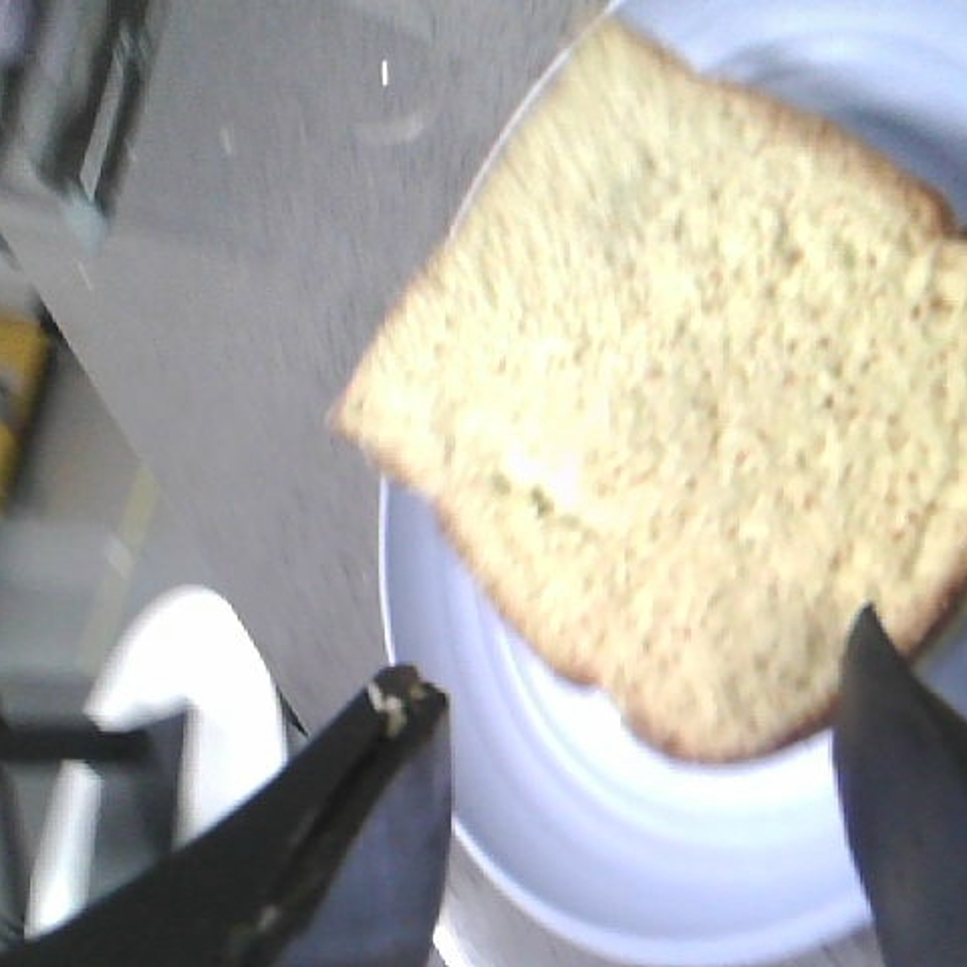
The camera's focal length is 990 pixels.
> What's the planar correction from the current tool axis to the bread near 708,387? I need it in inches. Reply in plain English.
The alignment correction needed for the bread near 708,387 in the tool frame is 0.5 in to the right and 0.9 in up.
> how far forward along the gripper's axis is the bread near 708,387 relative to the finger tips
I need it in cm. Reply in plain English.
In the gripper's forward direction, the gap from the tips to the bread near 708,387 measures 6.2 cm.
